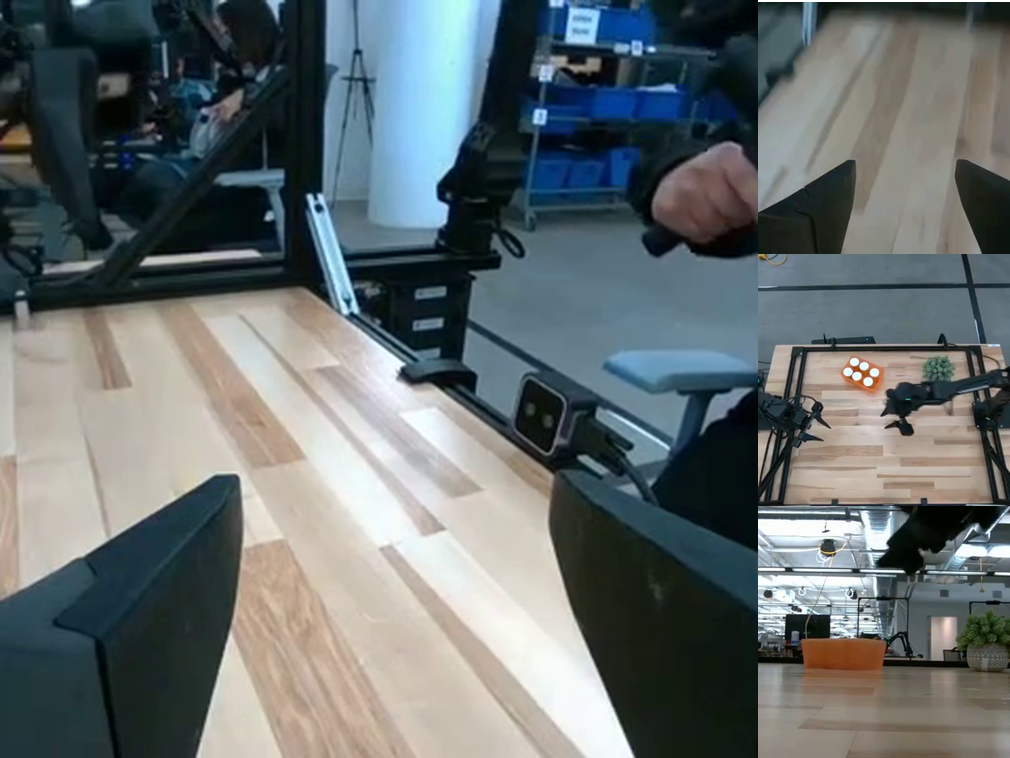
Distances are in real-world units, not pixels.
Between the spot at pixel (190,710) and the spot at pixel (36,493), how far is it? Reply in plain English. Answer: The distance of the spot at pixel (36,493) from the spot at pixel (190,710) is about 36.7 centimetres.
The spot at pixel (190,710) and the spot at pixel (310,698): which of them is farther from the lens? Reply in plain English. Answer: Of the pair the spot at pixel (190,710) and the spot at pixel (310,698), the one farther out is the spot at pixel (310,698).
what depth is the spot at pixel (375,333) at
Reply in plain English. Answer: The depth of the spot at pixel (375,333) is 68.5 centimetres.
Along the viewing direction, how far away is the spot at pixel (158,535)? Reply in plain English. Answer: The spot at pixel (158,535) lies at roughly 8.0 centimetres from the camera.
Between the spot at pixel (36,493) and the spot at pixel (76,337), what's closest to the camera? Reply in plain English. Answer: Depth-wise, of the spot at pixel (36,493) and the spot at pixel (76,337), the nearer is the spot at pixel (36,493).
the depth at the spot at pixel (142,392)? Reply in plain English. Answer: The spot at pixel (142,392) is at a depth of 53.0 centimetres.
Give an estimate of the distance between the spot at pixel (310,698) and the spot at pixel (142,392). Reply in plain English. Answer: The distance of the spot at pixel (310,698) from the spot at pixel (142,392) is about 31.8 centimetres.
